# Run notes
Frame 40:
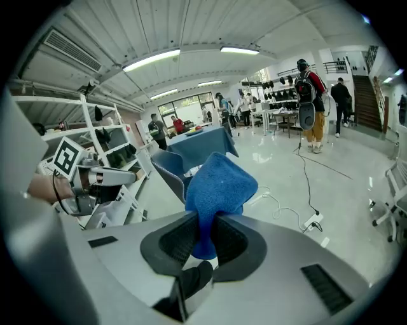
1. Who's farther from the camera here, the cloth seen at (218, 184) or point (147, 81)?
My answer is point (147, 81).
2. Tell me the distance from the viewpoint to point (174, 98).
It's about 4.47 m away.
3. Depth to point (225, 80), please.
Estimated at 4.24 m.
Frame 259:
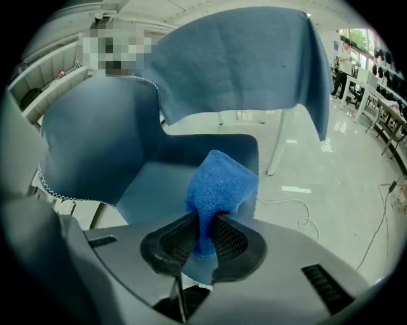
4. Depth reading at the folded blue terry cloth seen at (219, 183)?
0.11 m, roughly.
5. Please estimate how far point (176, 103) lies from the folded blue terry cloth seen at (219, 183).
I get 0.40 m.
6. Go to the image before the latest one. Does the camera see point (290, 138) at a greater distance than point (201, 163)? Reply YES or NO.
YES
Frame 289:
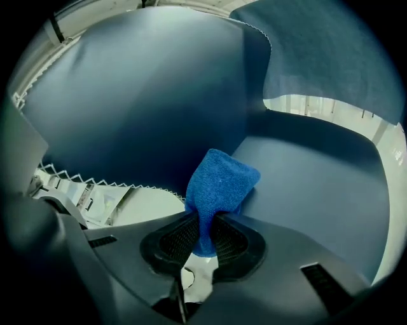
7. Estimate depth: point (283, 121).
0.21 m, roughly.
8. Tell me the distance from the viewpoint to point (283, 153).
Looks like 0.16 m.
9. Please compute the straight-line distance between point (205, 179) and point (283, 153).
Looks like 0.17 m.
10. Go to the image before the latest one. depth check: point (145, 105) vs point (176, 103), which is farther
Point (176, 103), it's more distant.
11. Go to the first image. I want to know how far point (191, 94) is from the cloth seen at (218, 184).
It comes to 5.98 m.
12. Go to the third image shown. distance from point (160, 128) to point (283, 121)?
Just about 0.30 m.
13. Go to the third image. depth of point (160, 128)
About 0.11 m from the camera.
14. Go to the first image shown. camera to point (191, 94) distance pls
Looks like 4.59 m.
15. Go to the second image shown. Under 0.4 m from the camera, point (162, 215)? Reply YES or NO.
YES
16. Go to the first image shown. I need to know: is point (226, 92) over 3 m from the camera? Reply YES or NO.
YES
